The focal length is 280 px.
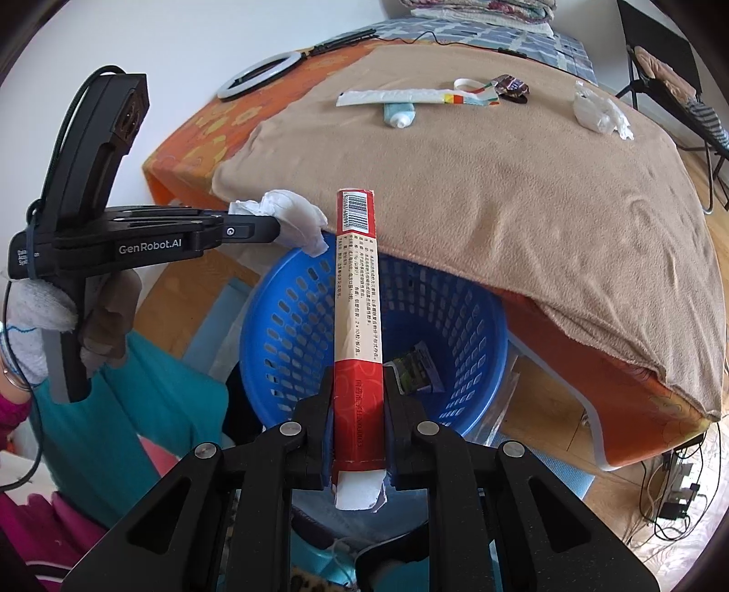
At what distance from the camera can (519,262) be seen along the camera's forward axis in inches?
6.89

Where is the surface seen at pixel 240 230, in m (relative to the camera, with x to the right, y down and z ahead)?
(-0.075, -0.046, 0.162)

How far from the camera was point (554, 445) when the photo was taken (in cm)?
34.6

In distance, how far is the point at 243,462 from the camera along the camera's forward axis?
65 millimetres

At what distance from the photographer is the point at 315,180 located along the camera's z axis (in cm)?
25.6

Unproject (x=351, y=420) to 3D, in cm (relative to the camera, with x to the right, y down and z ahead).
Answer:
(-0.3, 4.0, 8.9)

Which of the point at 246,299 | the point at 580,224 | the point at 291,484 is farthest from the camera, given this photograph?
the point at 246,299

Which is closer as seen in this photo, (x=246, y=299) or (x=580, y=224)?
(x=580, y=224)

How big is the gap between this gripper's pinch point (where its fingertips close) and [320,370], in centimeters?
30.8

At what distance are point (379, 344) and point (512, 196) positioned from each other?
0.184 m

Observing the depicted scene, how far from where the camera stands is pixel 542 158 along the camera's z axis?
20.8 cm

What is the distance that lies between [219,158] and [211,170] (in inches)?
1.03

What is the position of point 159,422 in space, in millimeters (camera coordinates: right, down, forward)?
(-268, 161, 282)

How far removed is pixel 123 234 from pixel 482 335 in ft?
0.929

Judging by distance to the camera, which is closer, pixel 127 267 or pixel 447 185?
pixel 127 267

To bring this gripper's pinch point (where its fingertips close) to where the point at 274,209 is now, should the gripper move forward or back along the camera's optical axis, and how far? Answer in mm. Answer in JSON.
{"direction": "forward", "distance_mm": 55}

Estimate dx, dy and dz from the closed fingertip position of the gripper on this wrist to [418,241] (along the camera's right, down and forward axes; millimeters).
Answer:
(43, -82, 73)

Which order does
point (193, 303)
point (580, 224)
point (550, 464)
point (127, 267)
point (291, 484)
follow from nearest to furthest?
point (291, 484)
point (127, 267)
point (580, 224)
point (550, 464)
point (193, 303)

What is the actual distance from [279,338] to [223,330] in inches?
13.09

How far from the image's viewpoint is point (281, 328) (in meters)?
0.321

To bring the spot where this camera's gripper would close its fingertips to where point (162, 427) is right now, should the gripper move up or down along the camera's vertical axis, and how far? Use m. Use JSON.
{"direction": "down", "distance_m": 0.133}

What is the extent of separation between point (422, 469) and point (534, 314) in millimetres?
158

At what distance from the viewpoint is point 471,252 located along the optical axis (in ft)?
0.615

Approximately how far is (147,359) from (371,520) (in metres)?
0.427

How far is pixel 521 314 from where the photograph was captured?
229mm

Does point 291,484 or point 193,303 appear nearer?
point 291,484

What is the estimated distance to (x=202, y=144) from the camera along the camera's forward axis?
1.386ft
